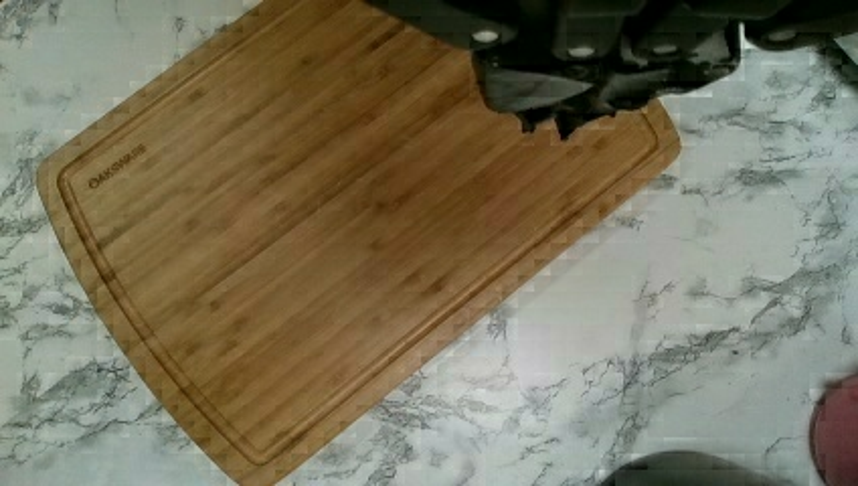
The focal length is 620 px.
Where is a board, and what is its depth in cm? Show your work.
Location: (334, 233)
Edges: (229, 27), (469, 325)
Size in the image = sqrt((469 - 229)^2 + (325 - 27)^2) = 383 px
Real size ≈ 29.3 cm
Depth = focal length * real size / size in the image = 620 * 29.3 / 383 = 47.4 cm
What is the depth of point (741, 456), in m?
0.442
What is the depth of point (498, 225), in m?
0.452
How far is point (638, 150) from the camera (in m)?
0.460
